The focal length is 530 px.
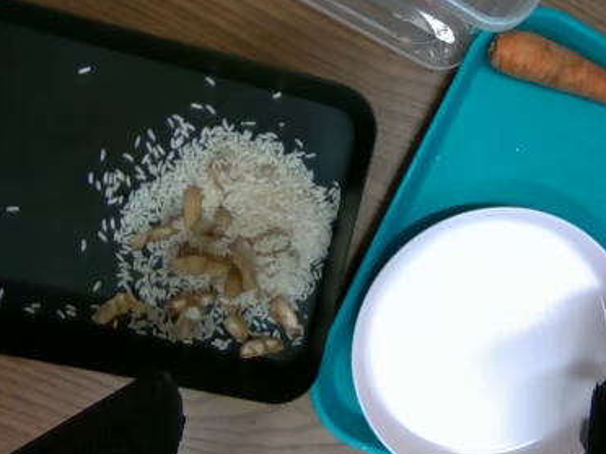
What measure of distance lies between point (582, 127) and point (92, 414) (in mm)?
329

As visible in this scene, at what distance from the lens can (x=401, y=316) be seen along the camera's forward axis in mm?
336

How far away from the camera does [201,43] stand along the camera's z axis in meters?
0.326

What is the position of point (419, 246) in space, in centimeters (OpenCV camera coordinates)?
(7.2, 1.2, 32.1)

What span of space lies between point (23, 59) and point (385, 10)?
21.2 cm

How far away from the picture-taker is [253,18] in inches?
12.68

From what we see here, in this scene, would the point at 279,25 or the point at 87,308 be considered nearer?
the point at 279,25

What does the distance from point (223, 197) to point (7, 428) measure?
20.1 cm

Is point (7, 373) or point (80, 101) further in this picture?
point (7, 373)

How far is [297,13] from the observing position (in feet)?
1.051

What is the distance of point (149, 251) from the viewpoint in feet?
1.117

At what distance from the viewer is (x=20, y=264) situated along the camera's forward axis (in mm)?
347

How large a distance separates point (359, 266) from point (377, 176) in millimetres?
58

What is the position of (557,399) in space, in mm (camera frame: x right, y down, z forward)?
(173, 118, 339)

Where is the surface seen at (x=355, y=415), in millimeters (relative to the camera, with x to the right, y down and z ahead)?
(36, 124, 350)

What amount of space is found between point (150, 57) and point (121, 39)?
0.058 ft

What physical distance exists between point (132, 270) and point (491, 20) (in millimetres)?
251

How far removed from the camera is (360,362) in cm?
33.3

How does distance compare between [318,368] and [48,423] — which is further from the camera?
[48,423]

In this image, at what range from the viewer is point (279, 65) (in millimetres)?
324

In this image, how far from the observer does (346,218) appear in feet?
1.072
